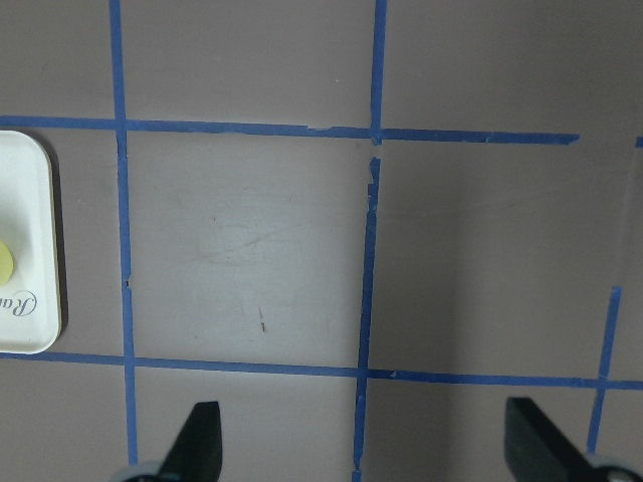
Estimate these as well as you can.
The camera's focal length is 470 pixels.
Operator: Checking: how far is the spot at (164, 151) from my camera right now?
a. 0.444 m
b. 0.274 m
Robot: a
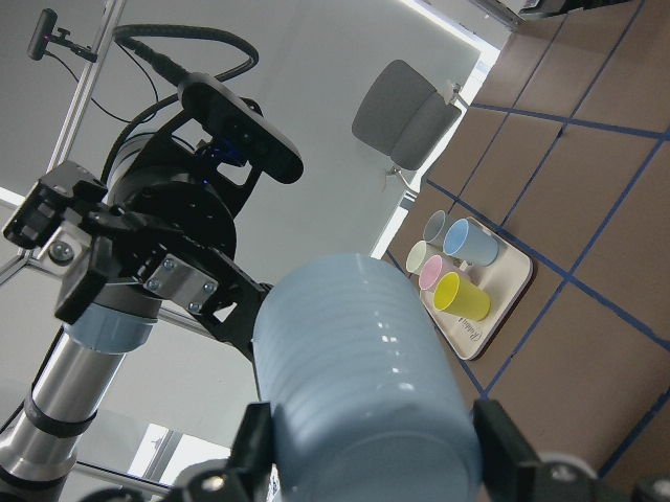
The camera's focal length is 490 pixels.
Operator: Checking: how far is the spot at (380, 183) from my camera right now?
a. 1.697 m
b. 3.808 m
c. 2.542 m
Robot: c
